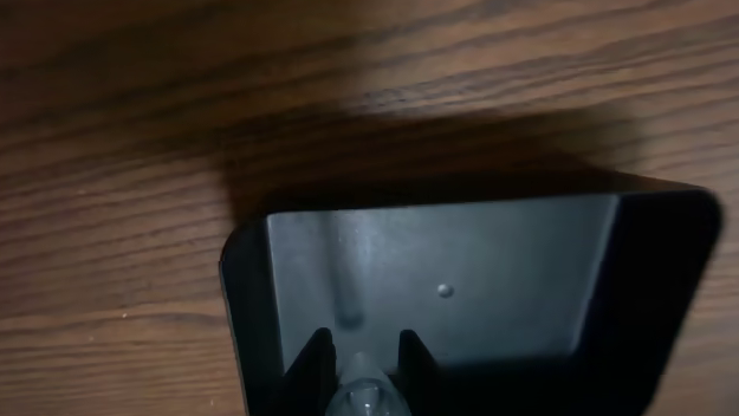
[request] What distance separates the tray floor at (x=491, y=268) from the camera?
[reply] 18.1cm
[request] does pixel (x=240, y=141) sit further than 30cm away from the lens
[reply] nope
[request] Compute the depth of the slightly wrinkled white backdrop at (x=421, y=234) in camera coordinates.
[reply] I can't see the slightly wrinkled white backdrop here.
